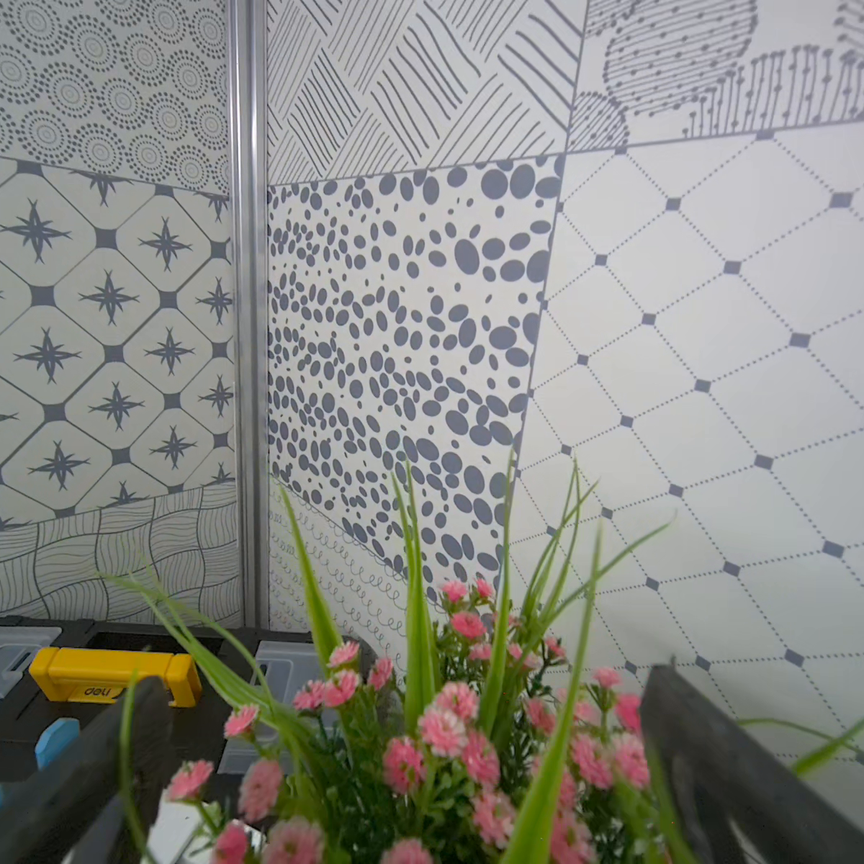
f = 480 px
(1) Which way must you shift to be aligned with the yellow handle at <76, 673>: left or right? Reply in plain English.
Solution: Pretty sure it's left.
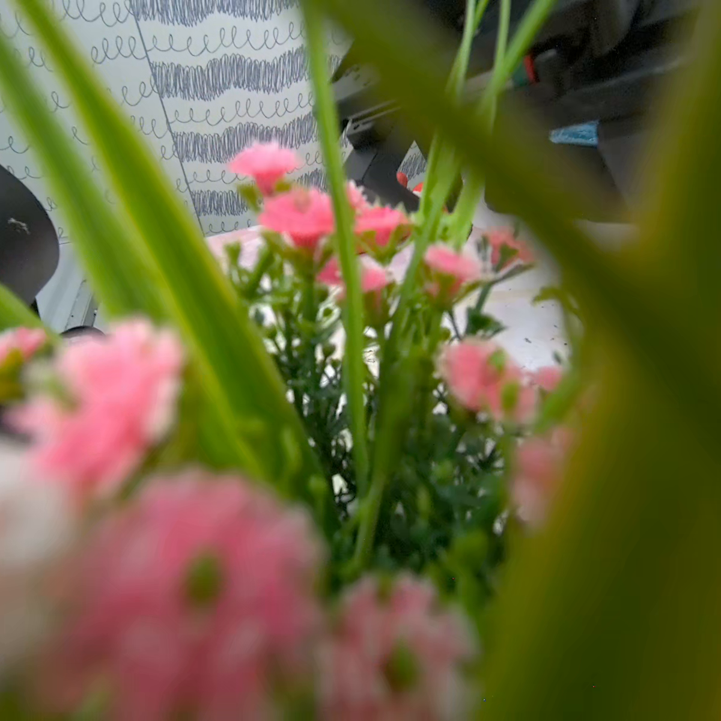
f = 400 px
(2) Which way must you shift to be aligned with the pink-flowered plant at <156, 589>: left or right? Reply in plain English.
Solution: Pretty sure it's left.
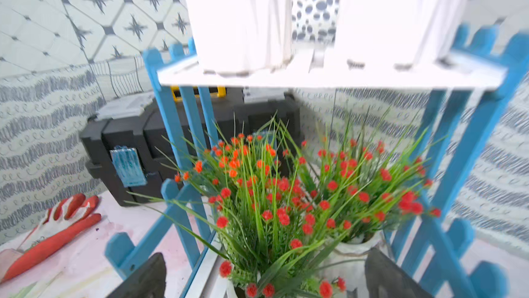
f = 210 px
(3) Which way must you shift to be aligned with the black toolbox at <138, 131>: left or right? Reply in plain English.
Solution: Pretty sure it's left.
